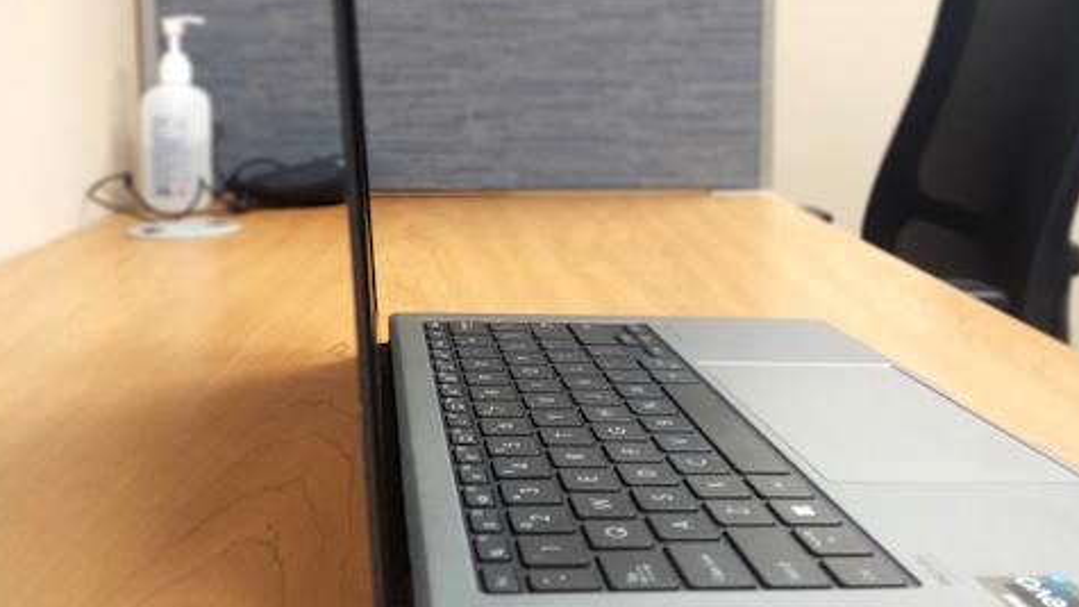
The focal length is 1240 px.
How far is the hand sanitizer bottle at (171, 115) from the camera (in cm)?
126.0
